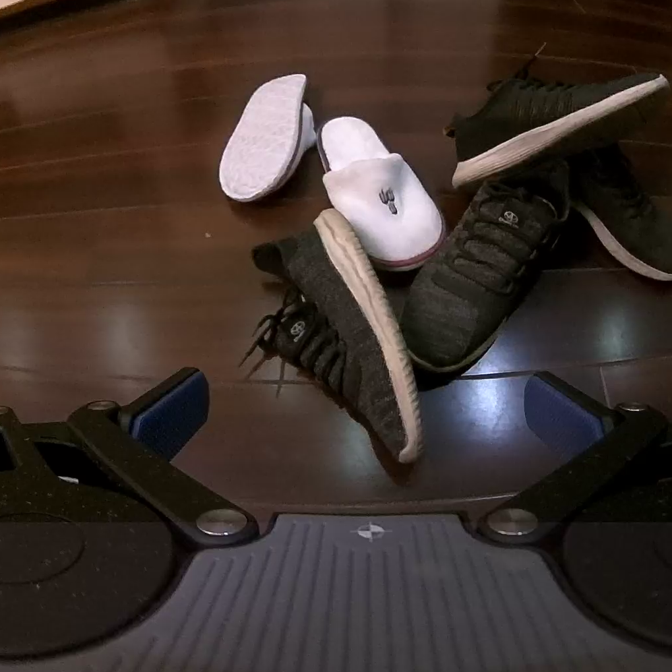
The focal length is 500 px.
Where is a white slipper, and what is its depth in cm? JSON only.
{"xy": [372, 188], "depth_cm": 56.2}
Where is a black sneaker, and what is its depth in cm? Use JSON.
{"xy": [633, 229], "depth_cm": 53.0}
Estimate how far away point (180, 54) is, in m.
0.828
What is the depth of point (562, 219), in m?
0.491
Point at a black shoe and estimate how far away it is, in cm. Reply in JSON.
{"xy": [461, 298], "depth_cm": 47.6}
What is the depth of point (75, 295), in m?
0.536
